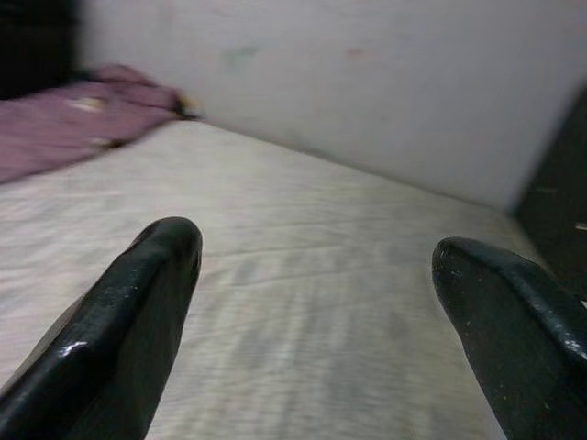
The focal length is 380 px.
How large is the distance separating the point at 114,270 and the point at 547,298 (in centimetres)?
7.9

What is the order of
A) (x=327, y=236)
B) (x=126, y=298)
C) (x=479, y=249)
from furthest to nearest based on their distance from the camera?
1. (x=327, y=236)
2. (x=479, y=249)
3. (x=126, y=298)

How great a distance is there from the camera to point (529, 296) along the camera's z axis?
0.067 metres

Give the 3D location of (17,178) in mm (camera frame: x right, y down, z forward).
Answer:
(-643, -93, 851)

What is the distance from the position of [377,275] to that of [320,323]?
0.741ft

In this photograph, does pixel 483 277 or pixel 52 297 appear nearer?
pixel 483 277

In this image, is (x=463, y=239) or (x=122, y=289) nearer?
(x=122, y=289)

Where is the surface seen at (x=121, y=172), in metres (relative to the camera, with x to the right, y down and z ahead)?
(-0.463, -0.121, 0.977)

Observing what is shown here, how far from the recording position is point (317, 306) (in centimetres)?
68.6

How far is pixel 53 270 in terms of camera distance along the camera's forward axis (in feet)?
2.041

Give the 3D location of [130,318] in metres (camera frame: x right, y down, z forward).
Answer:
(-0.027, 0.016, 0.061)

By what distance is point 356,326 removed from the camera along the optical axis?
2.178 feet

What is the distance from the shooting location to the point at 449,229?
44.09 inches

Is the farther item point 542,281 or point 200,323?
point 200,323

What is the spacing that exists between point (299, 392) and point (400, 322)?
26.8 cm

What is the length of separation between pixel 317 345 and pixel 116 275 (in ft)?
1.892

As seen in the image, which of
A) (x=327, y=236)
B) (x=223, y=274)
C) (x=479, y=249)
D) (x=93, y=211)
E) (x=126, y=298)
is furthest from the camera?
(x=327, y=236)

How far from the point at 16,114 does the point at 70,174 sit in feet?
1.284

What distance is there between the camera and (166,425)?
44.1cm

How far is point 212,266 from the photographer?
0.720 meters

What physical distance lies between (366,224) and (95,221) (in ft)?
2.168

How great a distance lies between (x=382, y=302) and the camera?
0.740 m

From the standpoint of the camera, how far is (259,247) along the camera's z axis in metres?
0.811
